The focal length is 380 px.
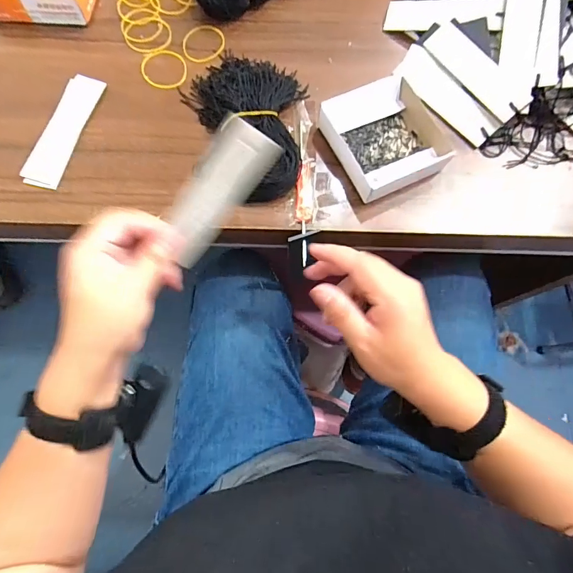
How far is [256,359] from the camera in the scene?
1.550 ft

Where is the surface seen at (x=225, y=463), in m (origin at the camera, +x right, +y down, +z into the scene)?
(-0.070, 0.202, 0.437)

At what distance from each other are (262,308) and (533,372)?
988 mm

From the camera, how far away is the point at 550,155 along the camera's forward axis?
404mm

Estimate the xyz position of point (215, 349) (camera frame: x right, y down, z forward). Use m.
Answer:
(-0.087, 0.077, 0.468)

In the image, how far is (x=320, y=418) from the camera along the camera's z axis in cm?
60.5

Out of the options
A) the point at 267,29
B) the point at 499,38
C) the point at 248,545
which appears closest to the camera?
the point at 248,545

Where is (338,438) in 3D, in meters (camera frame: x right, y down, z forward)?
(0.061, 0.176, 0.442)

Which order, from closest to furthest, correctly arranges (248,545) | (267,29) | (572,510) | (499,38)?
(248,545)
(572,510)
(499,38)
(267,29)

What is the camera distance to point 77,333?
280 mm

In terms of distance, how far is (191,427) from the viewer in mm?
455

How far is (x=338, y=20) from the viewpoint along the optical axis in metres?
0.443

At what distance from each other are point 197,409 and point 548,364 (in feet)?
3.515

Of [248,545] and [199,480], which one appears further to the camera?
[199,480]

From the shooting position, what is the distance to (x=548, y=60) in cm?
37.8

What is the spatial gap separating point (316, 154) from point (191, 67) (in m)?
0.172

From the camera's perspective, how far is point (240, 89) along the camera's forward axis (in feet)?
1.264

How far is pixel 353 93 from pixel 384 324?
24.8 cm

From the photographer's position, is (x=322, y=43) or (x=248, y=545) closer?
(x=248, y=545)

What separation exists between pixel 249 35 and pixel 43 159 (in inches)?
10.08

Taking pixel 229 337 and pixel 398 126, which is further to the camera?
pixel 229 337

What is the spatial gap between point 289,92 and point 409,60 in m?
0.140

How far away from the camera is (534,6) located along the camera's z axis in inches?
14.99
